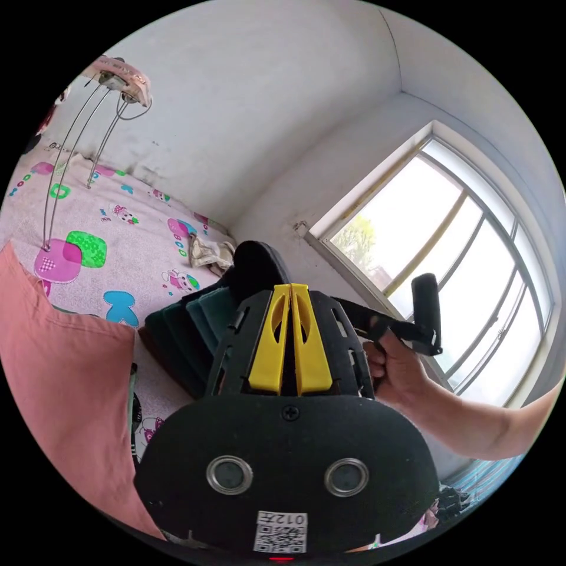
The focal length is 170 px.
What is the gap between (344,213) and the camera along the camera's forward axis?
1.216 m

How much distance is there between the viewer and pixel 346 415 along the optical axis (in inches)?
1.75

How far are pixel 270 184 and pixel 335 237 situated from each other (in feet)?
2.525

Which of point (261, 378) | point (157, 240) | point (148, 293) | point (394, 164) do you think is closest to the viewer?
point (261, 378)

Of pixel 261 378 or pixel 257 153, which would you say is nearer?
pixel 261 378

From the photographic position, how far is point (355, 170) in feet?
3.456

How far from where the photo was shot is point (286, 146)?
113.4 cm

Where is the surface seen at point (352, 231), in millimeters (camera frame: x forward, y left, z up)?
(1263, -542, 463)

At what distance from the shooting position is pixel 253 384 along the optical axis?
62 mm

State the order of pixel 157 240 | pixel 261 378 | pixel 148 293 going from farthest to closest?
pixel 157 240 > pixel 148 293 > pixel 261 378

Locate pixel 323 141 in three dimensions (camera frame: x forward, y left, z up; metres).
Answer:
(1.182, -0.349, 1.378)

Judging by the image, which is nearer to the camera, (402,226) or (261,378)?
(261,378)

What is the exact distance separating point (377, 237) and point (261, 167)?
3.725ft

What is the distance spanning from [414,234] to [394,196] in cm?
37.9

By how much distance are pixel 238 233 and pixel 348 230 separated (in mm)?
962

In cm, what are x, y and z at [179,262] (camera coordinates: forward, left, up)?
(57.3, 42.4, 10.1)

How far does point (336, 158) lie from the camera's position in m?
1.122

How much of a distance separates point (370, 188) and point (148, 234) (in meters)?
1.546

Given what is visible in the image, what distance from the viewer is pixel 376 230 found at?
1208 mm

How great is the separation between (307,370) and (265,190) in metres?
1.636

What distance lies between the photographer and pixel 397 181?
1125mm

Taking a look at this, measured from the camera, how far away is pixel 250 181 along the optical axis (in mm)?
1249
